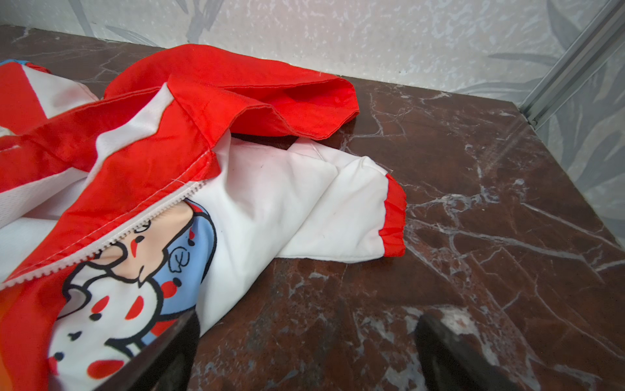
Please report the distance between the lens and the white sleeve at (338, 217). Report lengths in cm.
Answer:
16.4 centimetres
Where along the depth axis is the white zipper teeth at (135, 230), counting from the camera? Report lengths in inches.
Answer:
5.9 inches
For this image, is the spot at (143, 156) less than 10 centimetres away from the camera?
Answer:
No
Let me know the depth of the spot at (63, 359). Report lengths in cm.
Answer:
11.1 centimetres
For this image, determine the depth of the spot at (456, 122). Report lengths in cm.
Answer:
30.6 centimetres
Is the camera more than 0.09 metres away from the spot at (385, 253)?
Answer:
Yes
